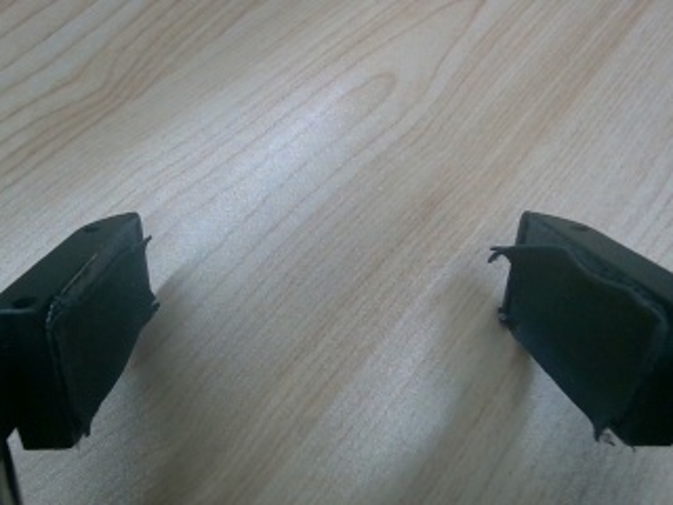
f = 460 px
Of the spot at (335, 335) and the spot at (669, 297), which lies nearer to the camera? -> The spot at (669, 297)
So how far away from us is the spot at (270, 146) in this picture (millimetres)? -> 120 mm
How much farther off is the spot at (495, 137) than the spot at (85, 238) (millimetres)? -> 51 mm
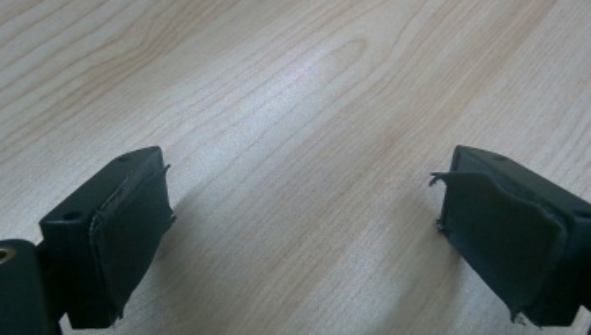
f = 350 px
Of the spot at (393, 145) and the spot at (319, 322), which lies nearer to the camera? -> The spot at (319, 322)
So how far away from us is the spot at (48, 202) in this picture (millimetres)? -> 103 mm
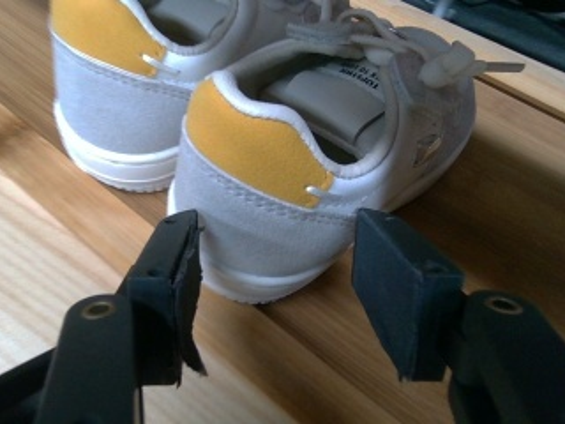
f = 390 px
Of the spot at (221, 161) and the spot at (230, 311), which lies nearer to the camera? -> The spot at (221, 161)
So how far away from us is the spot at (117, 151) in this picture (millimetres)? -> 131 mm
